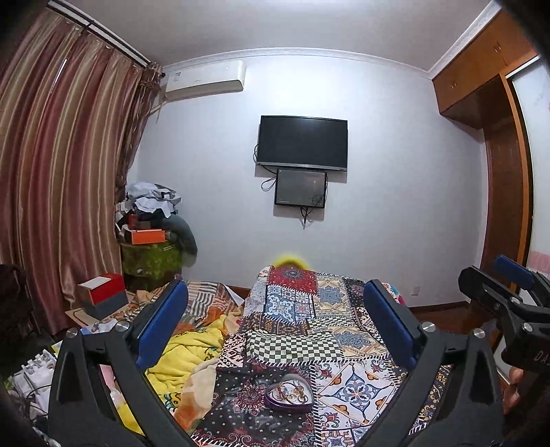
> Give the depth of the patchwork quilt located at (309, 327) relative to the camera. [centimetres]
Looks like 69.6cm.
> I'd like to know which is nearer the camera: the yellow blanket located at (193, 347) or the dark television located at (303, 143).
Pretty sure it's the yellow blanket.
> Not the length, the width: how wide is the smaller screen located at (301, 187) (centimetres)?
My estimate is 40.8cm.
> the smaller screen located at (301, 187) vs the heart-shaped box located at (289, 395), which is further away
The smaller screen is deeper.
